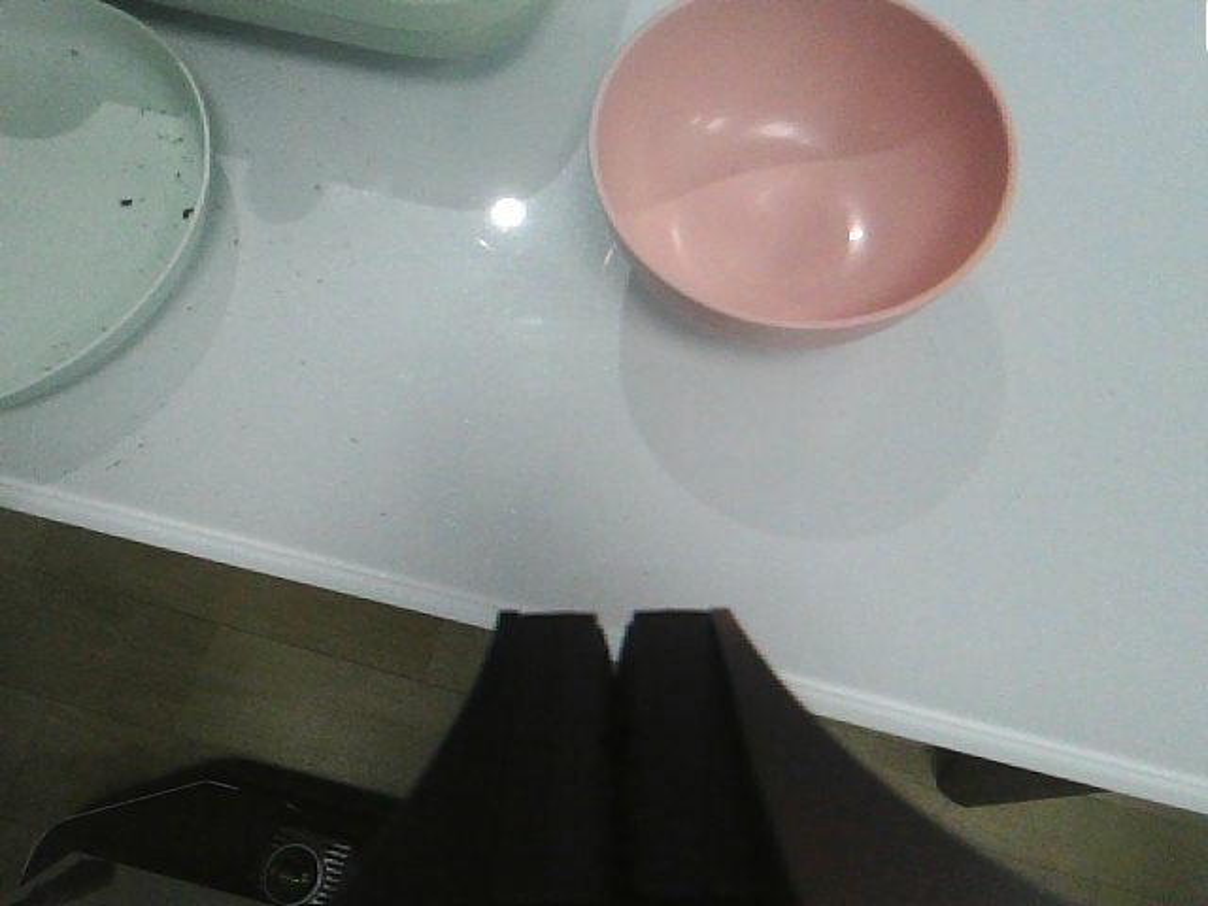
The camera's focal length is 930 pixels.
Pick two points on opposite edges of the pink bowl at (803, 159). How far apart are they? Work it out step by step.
True span ≈ 13.7 cm
Opposite edges: (593, 164), (1012, 164)
Apparent span = 1012 - 593 = 419 px
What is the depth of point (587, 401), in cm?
32.9
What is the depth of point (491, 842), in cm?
7.1
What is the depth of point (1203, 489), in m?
0.319
